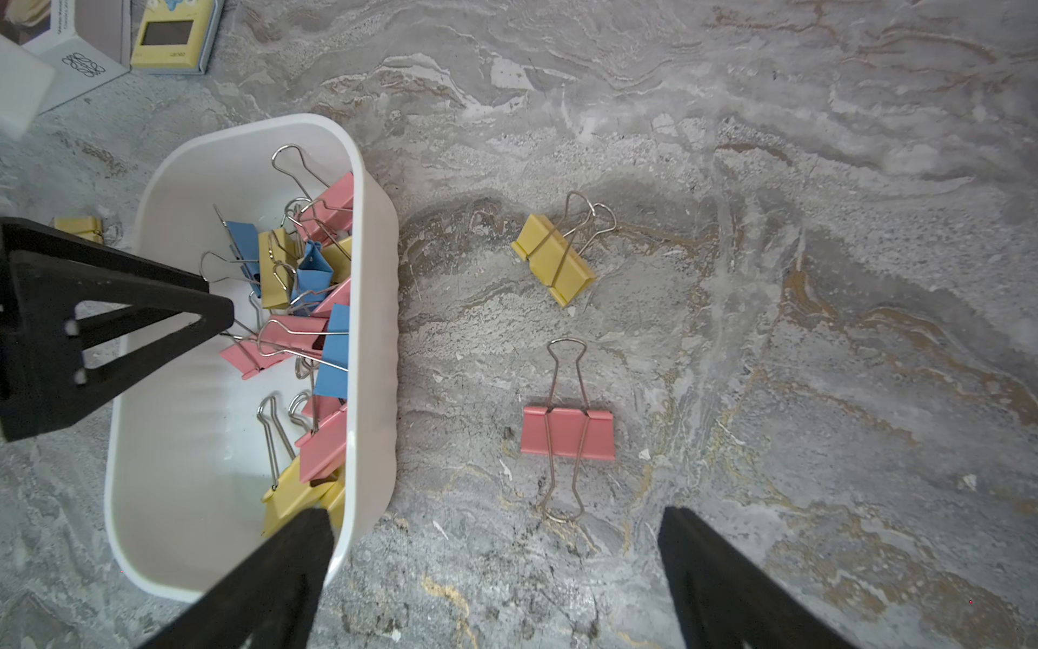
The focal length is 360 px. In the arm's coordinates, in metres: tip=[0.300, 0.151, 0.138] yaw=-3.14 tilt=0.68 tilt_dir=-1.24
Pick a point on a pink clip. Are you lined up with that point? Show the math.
Pink clip: pixel (567, 433)
Spot straight below the gripper: (549, 455)
Error right in the picture: about 0.010 m
Error up in the picture: about 0.010 m
Picture right, in the arm's axes = (cos(yaw), sin(yaw)) = (cos(-3.14), sin(-3.14)) = (-1.000, -0.002)
Picture up, in the arm's axes = (-sin(yaw), cos(yaw)) = (0.002, -1.000)
Move = error right * picture right + error up * picture up = 0.010 * (-1.000, -0.002) + 0.010 * (0.002, -1.000) = (-0.010, -0.010) m
New position = tip + move = (0.300, 0.151) + (-0.010, -0.010) = (0.290, 0.141) m
Distance to move = sqrt((-0.010)^2 + (-0.010)^2) = 0.014 m
Lined up (within 0.02 m)? 0.014 < 0.02, so yes
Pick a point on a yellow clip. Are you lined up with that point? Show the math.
Yellow clip: pixel (552, 258)
Spot straight below the gripper: (549, 455)
Error right in the picture: about 0.003 m
Error up in the picture: about 0.104 m
Picture right, in the arm's axes = (cos(yaw), sin(yaw)) = (cos(-3.14), sin(-3.14)) = (-1.000, -0.002)
Picture up, in the arm's axes = (-sin(yaw), cos(yaw)) = (0.002, -1.000)
Move = error right * picture right + error up * picture up = 0.003 * (-1.000, -0.002) + 0.104 * (0.002, -1.000) = (-0.003, -0.104) m
New position = tip + move = (0.300, 0.151) + (-0.003, -0.104) = (0.297, 0.047) m
Distance to move = sqrt((-0.003)^2 + (-0.104)^2) = 0.104 m
Lined up (within 0.02 m)? 0.104 >= 0.02, so no
